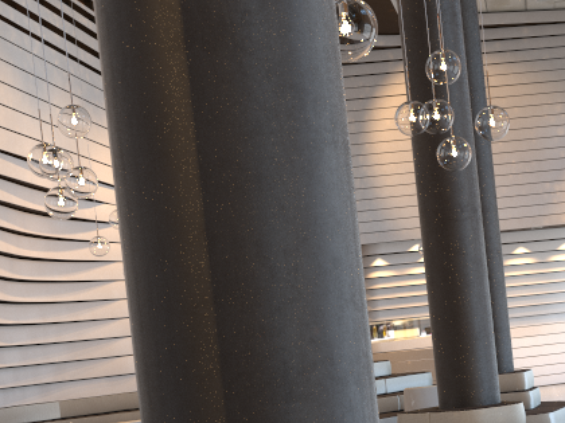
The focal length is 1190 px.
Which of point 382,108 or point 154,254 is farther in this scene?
point 382,108

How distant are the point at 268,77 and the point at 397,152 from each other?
17.8 metres

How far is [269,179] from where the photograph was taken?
5.70 ft

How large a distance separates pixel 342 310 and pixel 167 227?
284mm

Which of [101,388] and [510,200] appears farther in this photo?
[510,200]

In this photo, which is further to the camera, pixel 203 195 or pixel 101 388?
pixel 101 388

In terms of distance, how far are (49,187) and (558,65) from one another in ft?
38.4

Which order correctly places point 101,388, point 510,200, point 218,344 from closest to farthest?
point 218,344
point 101,388
point 510,200

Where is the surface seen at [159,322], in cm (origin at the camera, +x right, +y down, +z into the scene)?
(-18, 16, 176)

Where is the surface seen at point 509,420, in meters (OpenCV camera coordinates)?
(1.31, 1.21, 6.72)

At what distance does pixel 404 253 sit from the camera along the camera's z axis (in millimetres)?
19729

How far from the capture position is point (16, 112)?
9612 mm

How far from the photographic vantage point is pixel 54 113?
10373mm

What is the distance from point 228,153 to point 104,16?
12.0 inches

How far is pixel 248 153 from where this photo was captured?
173cm

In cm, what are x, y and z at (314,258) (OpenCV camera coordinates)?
(5, 7, 175)

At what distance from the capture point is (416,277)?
65.3 feet

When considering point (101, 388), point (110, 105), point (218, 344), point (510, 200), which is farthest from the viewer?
point (510, 200)

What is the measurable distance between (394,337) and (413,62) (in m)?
13.6

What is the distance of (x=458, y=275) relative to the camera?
6.95 m

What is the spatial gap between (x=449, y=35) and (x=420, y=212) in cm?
104

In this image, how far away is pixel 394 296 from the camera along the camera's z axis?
19.8 meters

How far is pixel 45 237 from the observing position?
10502mm
